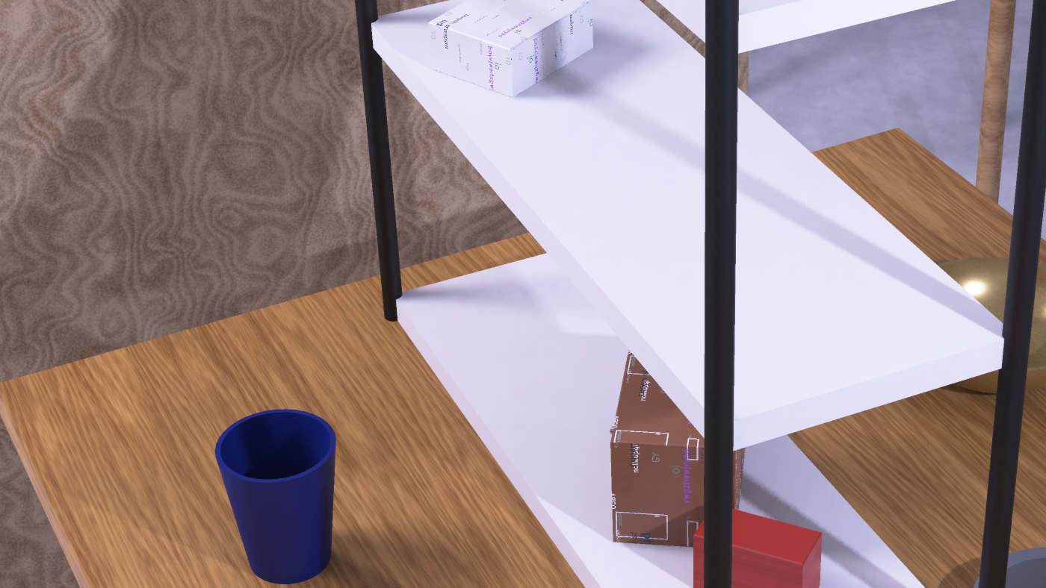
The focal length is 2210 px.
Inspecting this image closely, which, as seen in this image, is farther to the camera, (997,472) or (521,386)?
(521,386)

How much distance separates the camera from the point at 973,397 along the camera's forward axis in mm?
1412

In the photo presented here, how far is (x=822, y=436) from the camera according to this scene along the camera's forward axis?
138.5cm

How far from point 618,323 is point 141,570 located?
36.4 cm

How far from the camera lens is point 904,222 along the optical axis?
159.0 centimetres

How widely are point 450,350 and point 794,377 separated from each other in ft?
1.425

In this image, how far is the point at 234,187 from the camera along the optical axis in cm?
177.0

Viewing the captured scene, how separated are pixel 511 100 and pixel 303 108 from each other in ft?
1.629

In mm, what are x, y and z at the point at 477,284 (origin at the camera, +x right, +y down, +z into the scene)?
(-31, -6, 1514)

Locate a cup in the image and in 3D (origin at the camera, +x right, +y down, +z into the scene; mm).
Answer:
[285, 507], at (-134, 120, 1248)

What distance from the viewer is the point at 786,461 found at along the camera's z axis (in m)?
1.337

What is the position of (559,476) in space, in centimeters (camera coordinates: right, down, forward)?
(2.2, 11.0, 133.4)

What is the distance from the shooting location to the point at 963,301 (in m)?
1.101

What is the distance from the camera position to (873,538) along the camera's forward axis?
4.179 ft

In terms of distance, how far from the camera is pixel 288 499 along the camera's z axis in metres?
1.245

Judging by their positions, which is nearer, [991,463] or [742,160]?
[991,463]

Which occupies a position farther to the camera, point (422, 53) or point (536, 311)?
point (536, 311)

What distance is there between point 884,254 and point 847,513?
214mm
